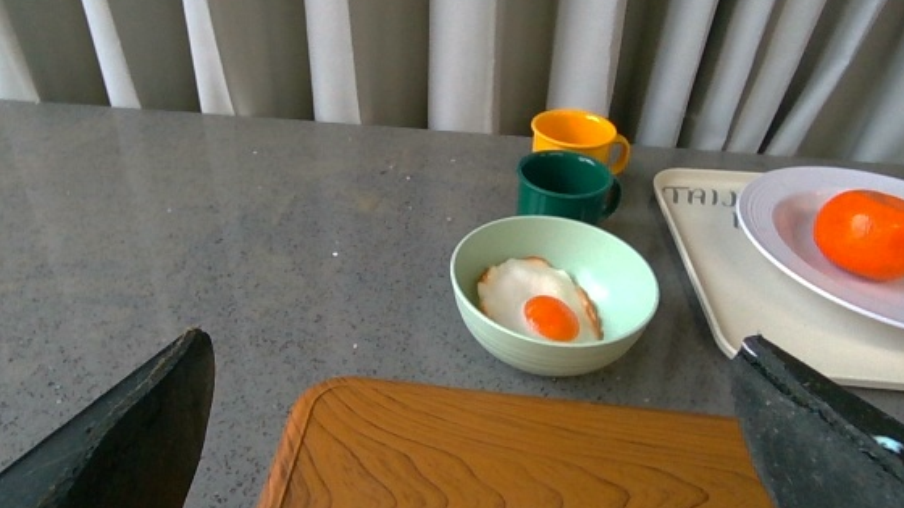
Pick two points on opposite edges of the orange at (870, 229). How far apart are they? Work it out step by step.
True size ≈ 6.5 cm
Edges: (870, 191), (870, 278)
Size in the image = 278 - 191 = 87 px
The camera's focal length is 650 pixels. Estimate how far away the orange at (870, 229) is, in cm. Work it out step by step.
Depth = focal length · true size / size in the image = 650 · 6.5 / 87 = 48.6 cm
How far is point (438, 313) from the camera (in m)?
0.452
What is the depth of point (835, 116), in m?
0.656
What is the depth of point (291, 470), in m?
0.330
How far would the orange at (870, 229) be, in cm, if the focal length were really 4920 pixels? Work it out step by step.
Depth = focal length · true size / size in the image = 4920 · 6.5 / 87 = 367.6 cm
